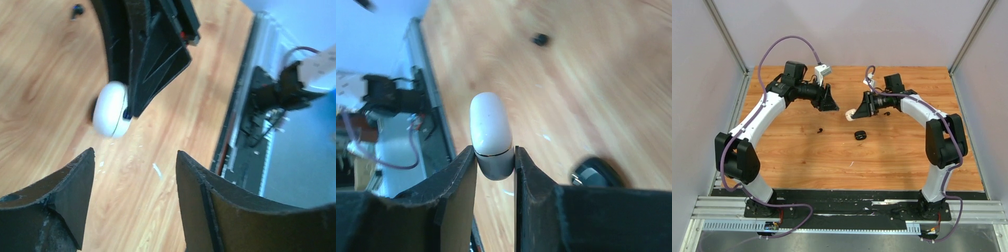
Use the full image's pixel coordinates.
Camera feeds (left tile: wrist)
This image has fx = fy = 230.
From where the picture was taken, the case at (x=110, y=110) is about 20.3 cm away.
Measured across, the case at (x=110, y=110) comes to 2.8 cm.
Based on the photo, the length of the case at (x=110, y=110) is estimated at 5.2 cm.
